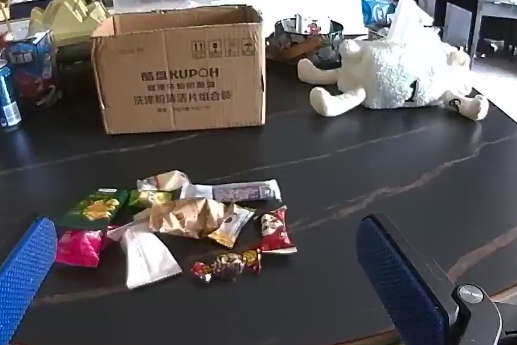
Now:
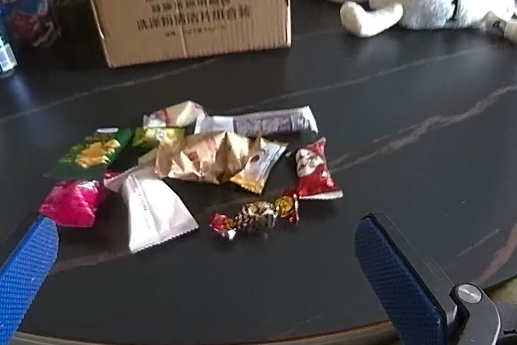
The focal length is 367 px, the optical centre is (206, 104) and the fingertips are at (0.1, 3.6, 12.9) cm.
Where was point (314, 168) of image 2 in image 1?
[275, 229]
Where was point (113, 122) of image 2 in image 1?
[111, 183]
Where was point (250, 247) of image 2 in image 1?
[223, 286]
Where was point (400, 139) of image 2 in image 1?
[350, 207]
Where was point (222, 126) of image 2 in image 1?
[203, 193]
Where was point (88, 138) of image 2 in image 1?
[92, 195]
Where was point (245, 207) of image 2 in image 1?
[219, 257]
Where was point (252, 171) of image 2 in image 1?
[226, 230]
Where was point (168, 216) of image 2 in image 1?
[158, 261]
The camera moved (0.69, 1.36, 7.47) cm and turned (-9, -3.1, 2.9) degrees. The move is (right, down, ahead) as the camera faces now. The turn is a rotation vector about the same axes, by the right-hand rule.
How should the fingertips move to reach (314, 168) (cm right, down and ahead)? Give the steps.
Same point in image 1: (275, 229)
Lens distortion: small
Without the rotation = (275, 229) rotated by (9, 3.1, -2.9) degrees = (297, 165)
Disparity in x = 297 − 314 = -17 px
Pixels from centre = 297 − 206 = 91 px
Depth = (focal length × move right − pixels from centre × move ahead) / disparity = (367 × 0.69 − 91 × 7.47) / (-17) = (253.23 − 679.77) / (-17) = -426.54 / (-17) = 25.1 cm
Right of the camera ≈ 7.7 cm
Down from the camera ≈ 4.5 cm
From the fingertips = (right, down, depth) − fingertips = (7.7, 4.5, 25.1) − (0.1, 3.6, 12.9) = (7.6, 0.9, 12.2) cm
If I closed now, would that point be between the fingertips? no
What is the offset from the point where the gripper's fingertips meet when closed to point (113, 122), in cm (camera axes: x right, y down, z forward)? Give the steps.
Same point in image 1: (111, 183)
Lens distortion: too large to triangulate
Depth by eye ≈ 37.4 cm
Right of the camera ≈ -9.7 cm
Down from the camera ≈ 1.8 cm
From the fingertips = (right, down, depth) − fingertips = (-9.7, 1.8, 37.4) − (0.1, 3.6, 12.9) = (-9.8, -1.8, 24.5) cm
If I closed now, would that point be between the fingertips? no
